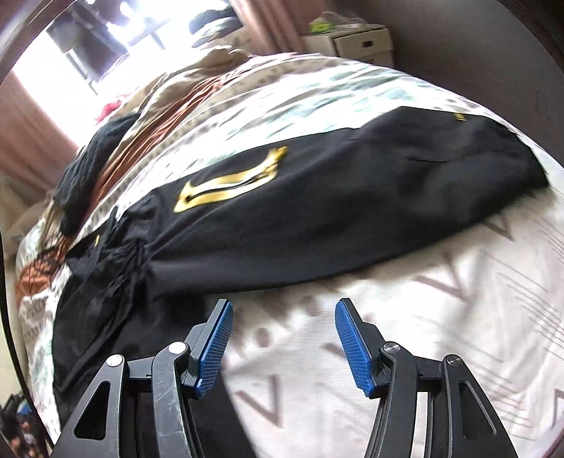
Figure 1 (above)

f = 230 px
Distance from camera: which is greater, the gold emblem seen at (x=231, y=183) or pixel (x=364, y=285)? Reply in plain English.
Given the gold emblem seen at (x=231, y=183) and pixel (x=364, y=285), the farther one from the lens is the gold emblem seen at (x=231, y=183).

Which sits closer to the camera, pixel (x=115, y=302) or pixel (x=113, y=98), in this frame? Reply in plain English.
Between pixel (x=115, y=302) and pixel (x=113, y=98), the one that comes first in depth is pixel (x=115, y=302).

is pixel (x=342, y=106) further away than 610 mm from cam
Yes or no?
No.

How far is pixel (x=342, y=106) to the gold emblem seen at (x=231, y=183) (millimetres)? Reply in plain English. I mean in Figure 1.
Taking depth into account, pixel (x=342, y=106) and the gold emblem seen at (x=231, y=183) are 220 mm apart.

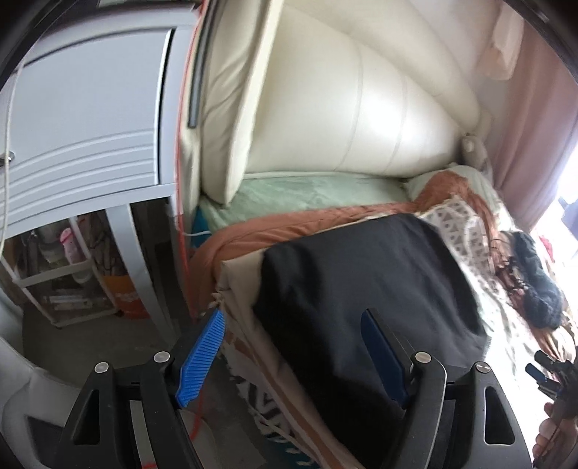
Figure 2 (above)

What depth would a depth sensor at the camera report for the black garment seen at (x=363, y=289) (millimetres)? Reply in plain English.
Looking through the camera, the black garment seen at (x=363, y=289) is about 214 mm away.

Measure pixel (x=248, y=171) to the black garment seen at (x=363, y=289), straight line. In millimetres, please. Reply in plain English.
The estimated distance from the black garment seen at (x=363, y=289) to pixel (x=248, y=171) is 366 mm.

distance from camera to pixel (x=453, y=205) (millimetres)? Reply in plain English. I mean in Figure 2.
The depth of pixel (x=453, y=205) is 686 mm.

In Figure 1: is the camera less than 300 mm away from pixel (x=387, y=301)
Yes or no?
Yes.

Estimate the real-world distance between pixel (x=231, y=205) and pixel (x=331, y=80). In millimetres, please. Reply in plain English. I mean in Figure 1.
The estimated distance from pixel (x=331, y=80) to pixel (x=231, y=205) is 375 mm.

